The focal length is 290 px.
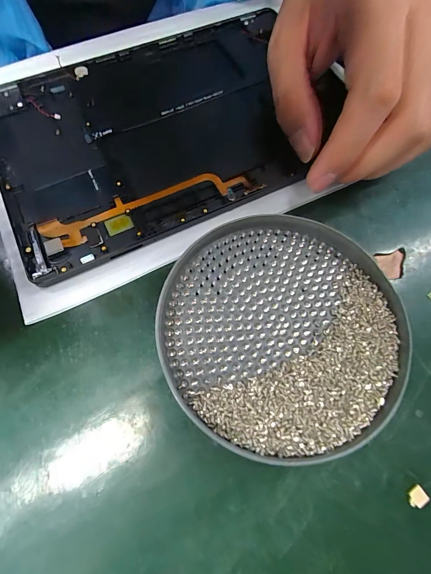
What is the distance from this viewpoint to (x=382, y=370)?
0.13m

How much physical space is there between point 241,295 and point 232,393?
0.05 meters

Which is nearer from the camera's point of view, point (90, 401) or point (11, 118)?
point (90, 401)

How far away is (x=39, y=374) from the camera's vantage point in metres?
0.14

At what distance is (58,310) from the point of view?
151mm

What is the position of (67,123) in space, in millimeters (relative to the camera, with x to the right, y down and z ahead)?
(-100, -110, 194)

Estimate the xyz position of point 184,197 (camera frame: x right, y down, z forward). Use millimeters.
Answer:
(-19, -54, 175)

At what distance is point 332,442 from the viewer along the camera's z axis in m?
0.12

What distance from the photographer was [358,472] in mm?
126

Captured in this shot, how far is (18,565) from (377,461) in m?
0.15

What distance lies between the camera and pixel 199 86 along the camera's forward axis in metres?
0.21

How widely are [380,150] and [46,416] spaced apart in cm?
20.9

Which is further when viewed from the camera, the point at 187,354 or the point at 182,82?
the point at 182,82

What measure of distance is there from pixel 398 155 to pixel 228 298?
0.385 feet

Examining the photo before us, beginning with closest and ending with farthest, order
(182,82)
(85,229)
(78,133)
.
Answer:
(85,229), (78,133), (182,82)

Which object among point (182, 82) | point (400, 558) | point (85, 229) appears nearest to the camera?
point (400, 558)

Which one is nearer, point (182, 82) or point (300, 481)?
point (300, 481)

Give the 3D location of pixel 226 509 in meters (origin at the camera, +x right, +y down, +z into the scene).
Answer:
(0.005, 0.094, 0.122)

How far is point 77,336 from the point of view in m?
0.15

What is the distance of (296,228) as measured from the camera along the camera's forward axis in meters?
0.16

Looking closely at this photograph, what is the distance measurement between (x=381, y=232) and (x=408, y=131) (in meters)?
0.05

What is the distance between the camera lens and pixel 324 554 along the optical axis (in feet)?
0.38

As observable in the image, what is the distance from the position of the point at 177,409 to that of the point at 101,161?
156 mm
